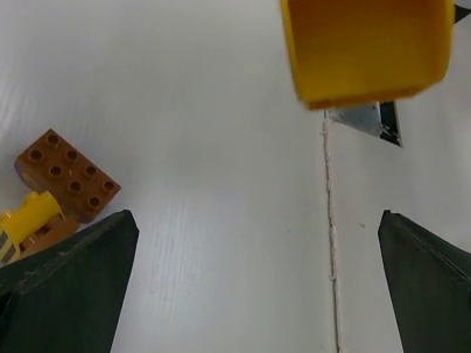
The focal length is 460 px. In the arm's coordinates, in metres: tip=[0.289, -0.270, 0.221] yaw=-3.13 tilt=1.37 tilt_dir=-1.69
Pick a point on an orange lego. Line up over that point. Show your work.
Orange lego: pixel (53, 167)
Where the gripper would land: (98, 314)
Gap right in the image ≈ -0.051 m
Gap up in the image ≈ 0.085 m
Image right, in the arm's axes = (cos(yaw), sin(yaw)) = (cos(-3.13), sin(-3.13)) = (-1.000, -0.012)
Image up, in the arm's axes = (-sin(yaw), cos(yaw)) = (0.012, -1.000)
Move = gap right · image right + gap up · image up = -0.051 · (-1.000, -0.012) + 0.085 · (0.012, -1.000) = (0.052, -0.084) m
New position = tip + move = (0.289, -0.270) + (0.052, -0.084) = (0.341, -0.354) m
Distance to move = √(0.052² + (-0.084)²) = 0.099 m
Already lined up (within 0.02 m)? 0.099 ≥ 0.02, so no
